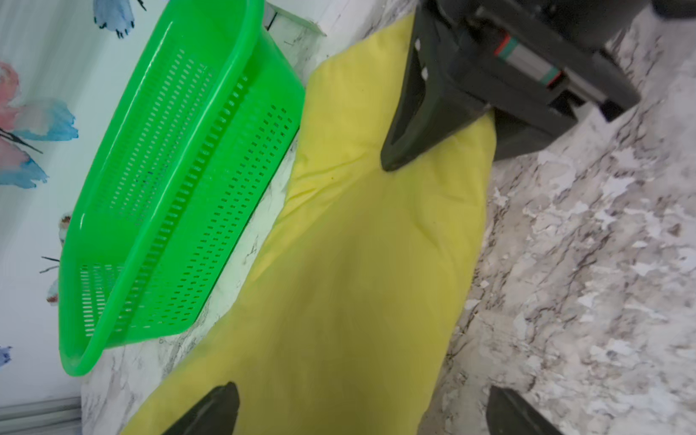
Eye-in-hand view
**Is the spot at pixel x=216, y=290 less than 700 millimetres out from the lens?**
yes

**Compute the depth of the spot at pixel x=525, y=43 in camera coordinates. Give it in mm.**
approx. 93 millimetres

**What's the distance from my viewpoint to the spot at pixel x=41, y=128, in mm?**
approx. 377 millimetres

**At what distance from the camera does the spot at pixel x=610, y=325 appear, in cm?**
approx. 12.9 centimetres

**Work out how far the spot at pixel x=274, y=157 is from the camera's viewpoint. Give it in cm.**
approx. 30.7 centimetres

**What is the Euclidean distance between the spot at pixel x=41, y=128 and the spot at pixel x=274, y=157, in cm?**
approx. 31.3 centimetres

